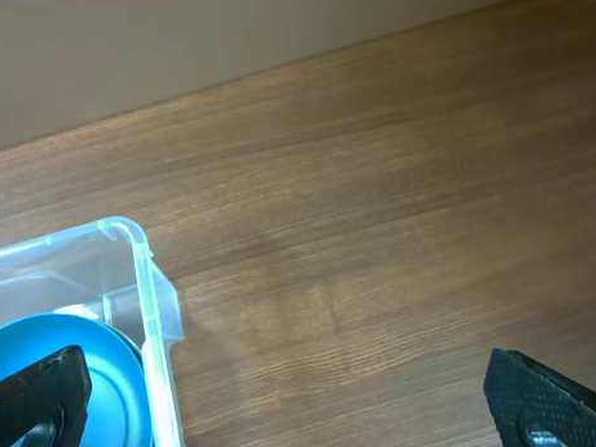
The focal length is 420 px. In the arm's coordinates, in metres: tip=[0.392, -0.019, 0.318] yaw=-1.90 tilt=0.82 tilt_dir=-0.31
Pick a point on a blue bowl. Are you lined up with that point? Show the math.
Blue bowl: pixel (32, 337)
Going straight down, the gripper lands at: (304, 384)
Gap right in the picture: about -0.244 m
Gap up in the picture: about 0.035 m
Picture right, in the arm's axes = (cos(yaw), sin(yaw)) = (cos(-1.90), sin(-1.90)) = (-0.323, -0.946)
Picture up, in the arm's axes = (-sin(yaw), cos(yaw)) = (0.946, -0.323)
Move = gap right * picture right + gap up * picture up = -0.244 * (-0.323, -0.946) + 0.035 * (0.946, -0.323) = (0.112, 0.220) m
Goal = tip + move = (0.392, -0.019) + (0.112, 0.220) = (0.504, 0.201) m
Distance to move = sqrt(0.112^2 + 0.220^2) = 0.247 m
Lined up (within 0.02 m)? 0.247 >= 0.02, so no
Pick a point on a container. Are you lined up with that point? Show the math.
Container: pixel (83, 273)
Going straight down, the gripper lands at: (304, 384)
Gap right in the picture: about -0.199 m
Gap up in the picture: about 0.090 m
Picture right, in the arm's axes = (cos(yaw), sin(yaw)) = (cos(-1.90), sin(-1.90)) = (-0.323, -0.946)
Picture up, in the arm's axes = (-sin(yaw), cos(yaw)) = (0.946, -0.323)
Move = gap right * picture right + gap up * picture up = -0.199 * (-0.323, -0.946) + 0.090 * (0.946, -0.323) = (0.149, 0.159) m
Goal = tip + move = (0.392, -0.019) + (0.149, 0.159) = (0.541, 0.140) m
Distance to move = sqrt(0.149^2 + 0.159^2) = 0.218 m
Lined up (within 0.02 m)? 0.218 >= 0.02, so no
